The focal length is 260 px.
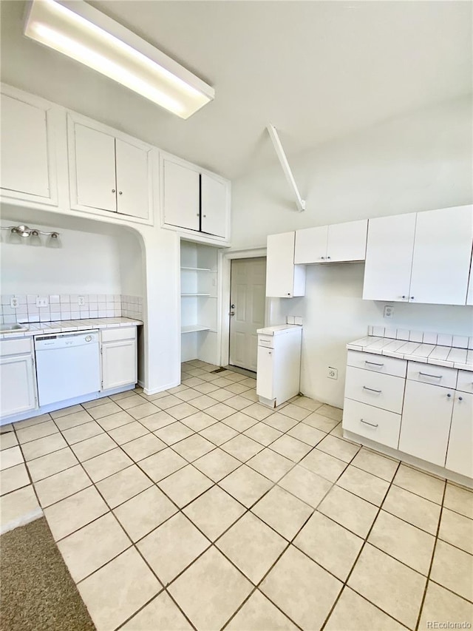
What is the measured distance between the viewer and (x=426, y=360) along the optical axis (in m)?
1.93

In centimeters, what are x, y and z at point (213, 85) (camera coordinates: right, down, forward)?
(-19, -184, 204)

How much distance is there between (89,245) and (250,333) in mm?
2635

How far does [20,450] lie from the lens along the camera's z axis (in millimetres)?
2160

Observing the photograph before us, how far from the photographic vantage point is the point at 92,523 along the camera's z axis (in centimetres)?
153

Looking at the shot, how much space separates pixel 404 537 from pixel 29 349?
333cm

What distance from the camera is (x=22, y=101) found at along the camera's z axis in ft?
6.98

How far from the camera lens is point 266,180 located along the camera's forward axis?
11.5 feet

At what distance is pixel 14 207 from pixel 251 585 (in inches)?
132

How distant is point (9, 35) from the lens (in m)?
1.65

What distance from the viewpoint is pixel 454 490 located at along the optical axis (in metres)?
1.85

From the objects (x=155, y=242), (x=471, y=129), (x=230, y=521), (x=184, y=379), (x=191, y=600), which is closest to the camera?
(x=191, y=600)

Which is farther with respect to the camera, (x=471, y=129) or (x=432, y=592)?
(x=471, y=129)

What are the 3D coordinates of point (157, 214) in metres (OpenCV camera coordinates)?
(-0.95, -1.21, 3.07)

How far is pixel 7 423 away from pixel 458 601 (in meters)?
3.57

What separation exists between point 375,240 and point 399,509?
2064 mm

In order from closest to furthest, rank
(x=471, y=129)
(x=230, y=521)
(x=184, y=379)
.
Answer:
(x=230, y=521) → (x=471, y=129) → (x=184, y=379)

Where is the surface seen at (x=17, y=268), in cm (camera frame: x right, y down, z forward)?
(-251, -54, 292)

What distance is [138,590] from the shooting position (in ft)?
3.94

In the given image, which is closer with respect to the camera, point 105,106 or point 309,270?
point 105,106

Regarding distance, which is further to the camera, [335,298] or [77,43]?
[335,298]

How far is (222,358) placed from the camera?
446cm

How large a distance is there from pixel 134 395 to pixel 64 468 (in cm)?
130
